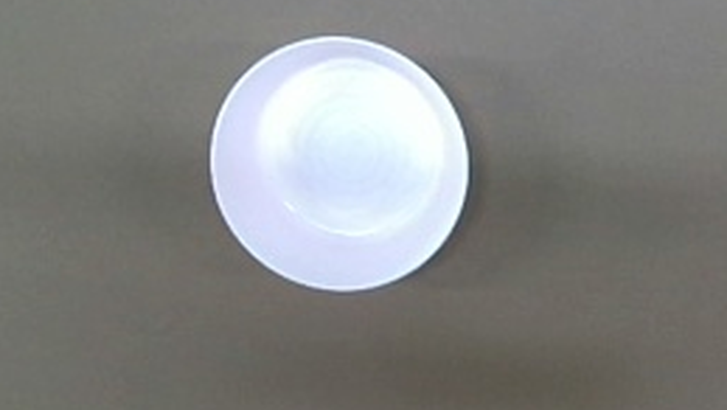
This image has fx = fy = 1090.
**Question:** I'm about to grab the white bowl seen at [335, 150]. How wide is it, in cm? Tell me briefly.
**Answer:** 12.3 centimetres or so.

